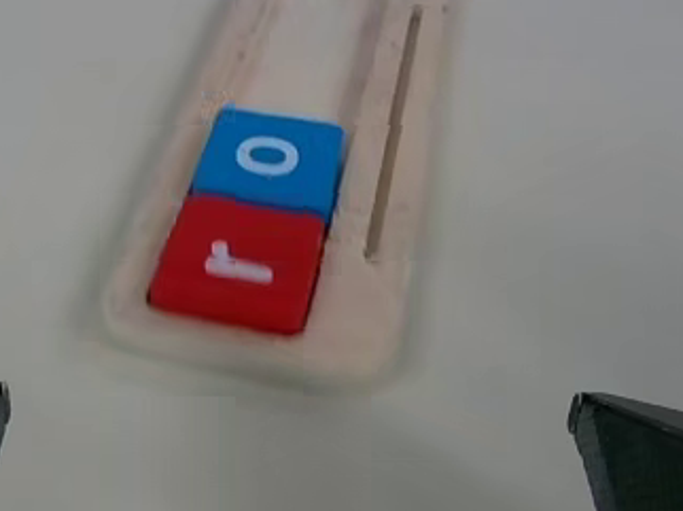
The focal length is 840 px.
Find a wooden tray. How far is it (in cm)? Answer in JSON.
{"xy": [331, 34], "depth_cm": 25.6}
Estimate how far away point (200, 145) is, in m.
0.221
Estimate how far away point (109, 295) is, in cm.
18.7
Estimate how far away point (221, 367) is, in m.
0.178
